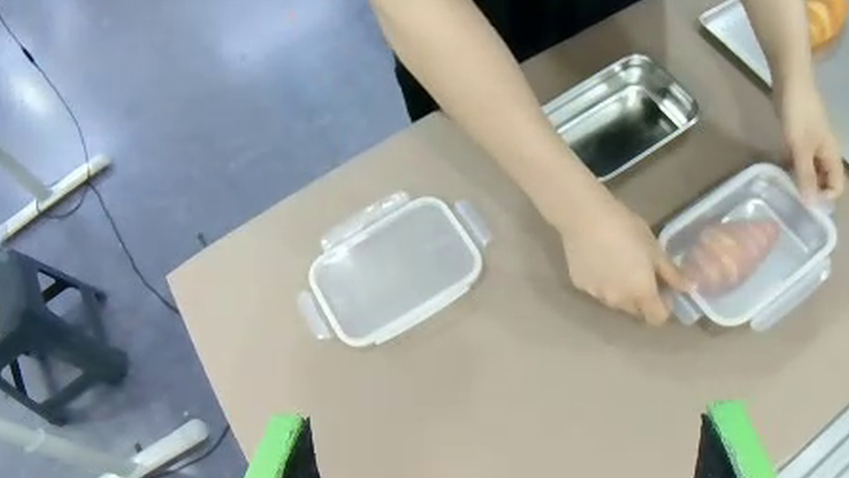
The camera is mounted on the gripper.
Of the dark stool at x=33, y=330 and the container at x=404, y=258, the camera is closer to the container.
The actual length of the container at x=404, y=258 is close to 236 millimeters.
The distance from the container at x=404, y=258 to the dark stool at x=33, y=330 is 1203 millimeters.
